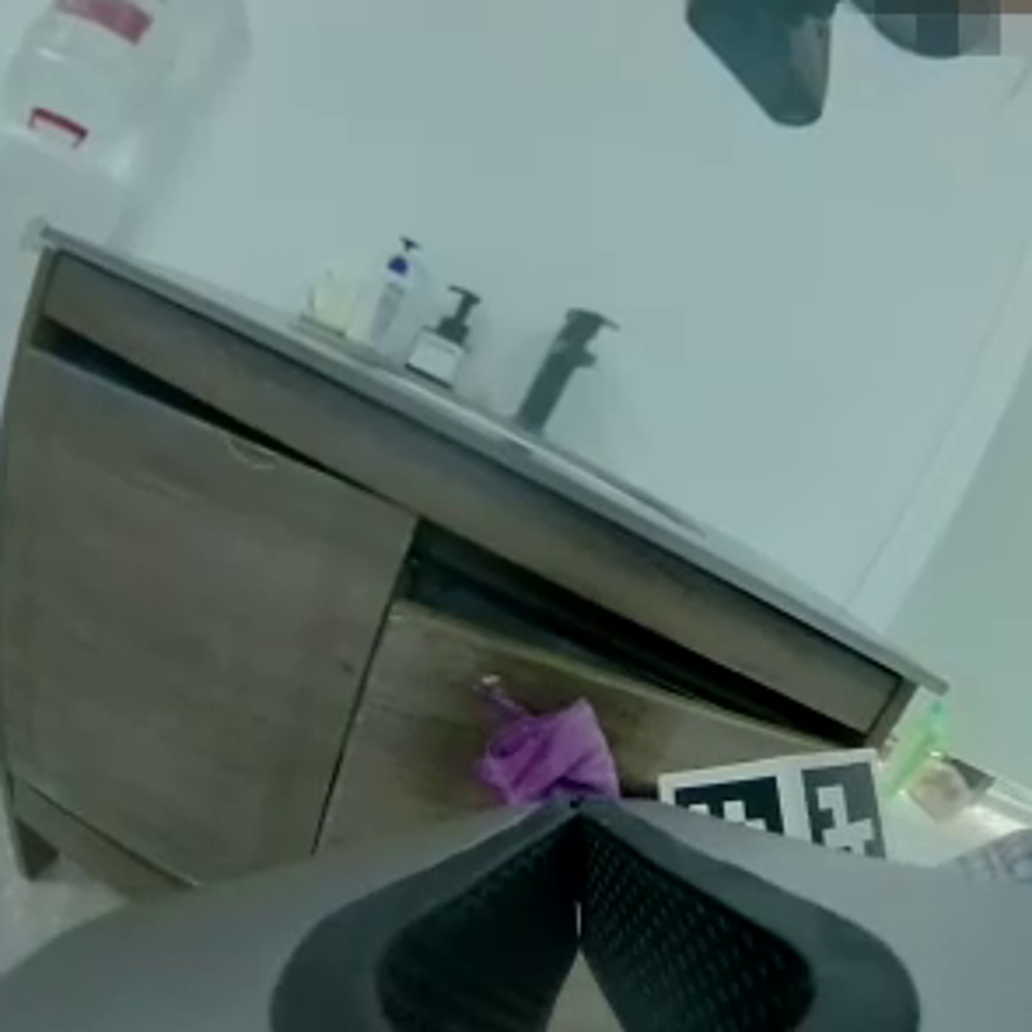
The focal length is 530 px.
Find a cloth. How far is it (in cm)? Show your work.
Pixel: (550, 753)
Edge pixels: (491, 743), (606, 743)
Apparent size = 606 − 491 = 115 px
Actual size ≈ 7.2 cm
Distance = focal length × actual size / apparent size = 530 × 7.2 / 115 = 33.2 cm
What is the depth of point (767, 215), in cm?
71.1
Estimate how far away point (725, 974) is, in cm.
6.3
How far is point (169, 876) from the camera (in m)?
0.413
